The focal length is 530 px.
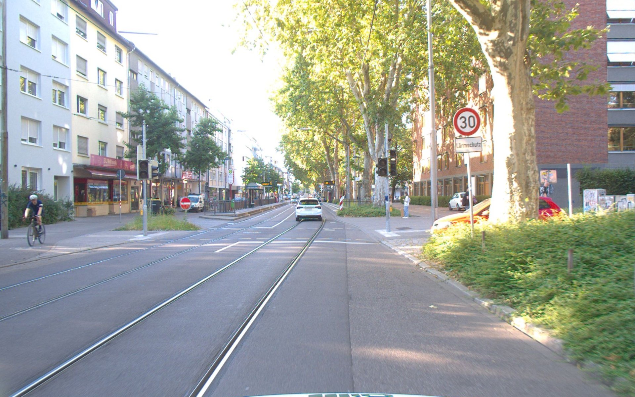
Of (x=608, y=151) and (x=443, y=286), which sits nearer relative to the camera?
(x=443, y=286)

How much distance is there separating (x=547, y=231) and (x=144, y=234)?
18019 mm

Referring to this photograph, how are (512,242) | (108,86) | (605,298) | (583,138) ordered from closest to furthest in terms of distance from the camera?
(605,298), (512,242), (583,138), (108,86)

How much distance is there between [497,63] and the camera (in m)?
12.6

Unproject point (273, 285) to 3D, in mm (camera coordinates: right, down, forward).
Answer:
(-860, 1510, 9357)

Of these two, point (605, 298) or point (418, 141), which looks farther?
point (418, 141)

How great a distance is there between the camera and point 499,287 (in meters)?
8.20

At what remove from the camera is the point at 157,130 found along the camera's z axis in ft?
143

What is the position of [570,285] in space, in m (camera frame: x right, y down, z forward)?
(3.02, 1.05, 6.53)

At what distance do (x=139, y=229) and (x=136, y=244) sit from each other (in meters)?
8.47

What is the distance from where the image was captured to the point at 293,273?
34.9 ft

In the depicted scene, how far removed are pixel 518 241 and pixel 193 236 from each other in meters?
15.6

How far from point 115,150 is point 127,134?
345 cm

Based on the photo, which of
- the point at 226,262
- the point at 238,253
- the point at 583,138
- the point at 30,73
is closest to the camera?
the point at 226,262

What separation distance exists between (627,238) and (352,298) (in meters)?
3.91

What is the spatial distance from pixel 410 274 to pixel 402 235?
10.00m

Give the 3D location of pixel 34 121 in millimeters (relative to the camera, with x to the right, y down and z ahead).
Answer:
(-17697, -4296, 32742)

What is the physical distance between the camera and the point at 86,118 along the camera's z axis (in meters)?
40.3

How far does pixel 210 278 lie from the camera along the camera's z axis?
10.4 m

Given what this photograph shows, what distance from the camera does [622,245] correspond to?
724 centimetres

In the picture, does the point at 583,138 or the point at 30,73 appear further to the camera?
the point at 583,138

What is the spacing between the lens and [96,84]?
42.3 m

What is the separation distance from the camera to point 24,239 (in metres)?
21.8
